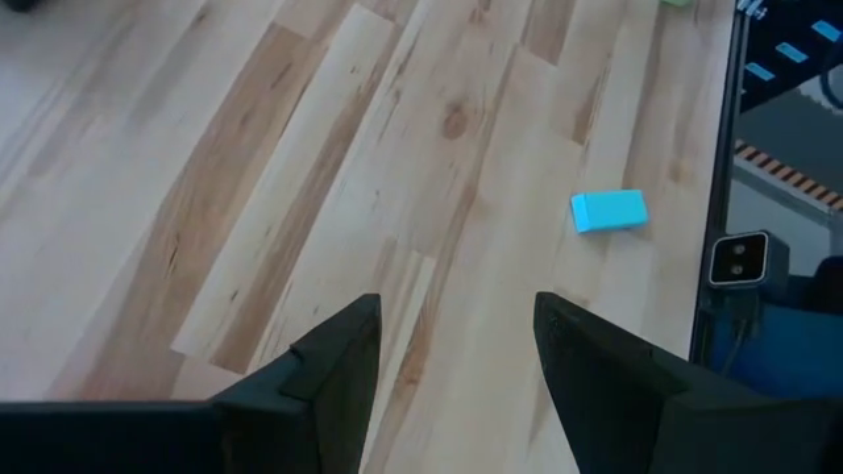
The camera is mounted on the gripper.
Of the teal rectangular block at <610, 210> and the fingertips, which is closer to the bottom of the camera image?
The fingertips

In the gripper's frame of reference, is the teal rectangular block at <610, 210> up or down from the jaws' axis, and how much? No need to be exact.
0.04 metres down

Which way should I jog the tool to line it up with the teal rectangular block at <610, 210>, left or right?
Right

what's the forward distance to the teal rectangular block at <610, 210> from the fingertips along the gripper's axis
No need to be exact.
0.23 metres

